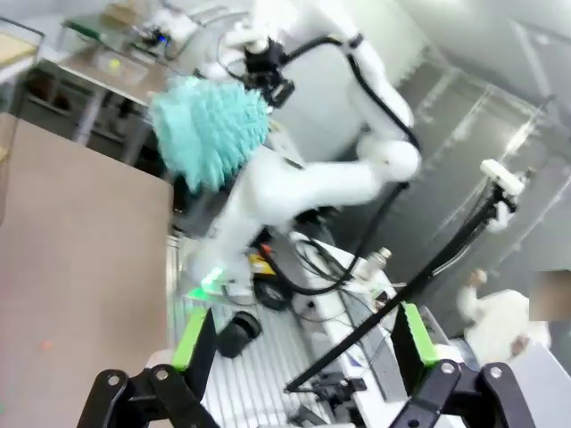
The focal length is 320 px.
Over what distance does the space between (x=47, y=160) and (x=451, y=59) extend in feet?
9.466

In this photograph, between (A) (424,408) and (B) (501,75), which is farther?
(B) (501,75)

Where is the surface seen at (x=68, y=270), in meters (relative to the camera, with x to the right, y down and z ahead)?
(-0.439, 0.078, 0.524)

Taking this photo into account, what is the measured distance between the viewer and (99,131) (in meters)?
2.103

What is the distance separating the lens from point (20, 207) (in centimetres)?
53.2

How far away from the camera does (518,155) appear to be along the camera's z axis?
1825 mm

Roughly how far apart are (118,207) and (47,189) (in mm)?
203

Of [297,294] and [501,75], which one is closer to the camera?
[297,294]

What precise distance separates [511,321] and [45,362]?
167.2 centimetres

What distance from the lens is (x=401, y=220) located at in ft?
7.984

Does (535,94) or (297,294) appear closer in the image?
(297,294)

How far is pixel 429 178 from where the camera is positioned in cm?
233.3

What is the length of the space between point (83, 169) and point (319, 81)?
2.409m

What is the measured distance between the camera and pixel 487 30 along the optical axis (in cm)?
151.8

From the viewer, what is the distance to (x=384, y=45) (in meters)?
2.492

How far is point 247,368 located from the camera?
654 mm

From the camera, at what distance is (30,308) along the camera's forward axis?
1.328 ft

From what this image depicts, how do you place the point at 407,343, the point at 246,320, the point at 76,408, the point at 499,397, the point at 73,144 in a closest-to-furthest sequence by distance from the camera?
the point at 499,397
the point at 407,343
the point at 76,408
the point at 246,320
the point at 73,144

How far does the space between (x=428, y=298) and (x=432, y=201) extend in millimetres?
719

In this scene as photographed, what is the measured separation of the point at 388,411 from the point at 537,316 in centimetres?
97.4

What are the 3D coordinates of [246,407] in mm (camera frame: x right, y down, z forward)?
(-89, 346, 565)

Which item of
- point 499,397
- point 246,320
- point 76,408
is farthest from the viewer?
point 246,320

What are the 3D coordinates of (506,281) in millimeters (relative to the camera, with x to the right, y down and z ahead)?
(1374, 323, 1736)
